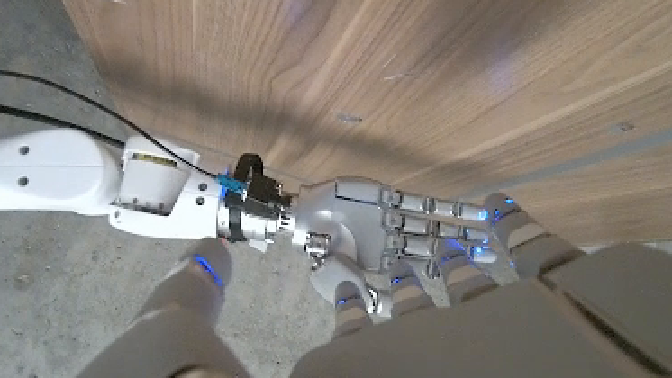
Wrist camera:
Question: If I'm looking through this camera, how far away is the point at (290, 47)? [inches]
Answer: About 12.5 inches.

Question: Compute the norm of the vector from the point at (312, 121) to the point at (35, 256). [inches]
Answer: About 25.5 inches.

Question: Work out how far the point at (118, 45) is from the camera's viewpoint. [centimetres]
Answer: About 38.3 centimetres.

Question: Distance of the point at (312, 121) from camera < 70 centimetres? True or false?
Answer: True.

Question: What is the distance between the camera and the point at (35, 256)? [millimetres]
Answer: About 740 millimetres.

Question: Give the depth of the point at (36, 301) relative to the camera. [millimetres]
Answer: About 726 millimetres.

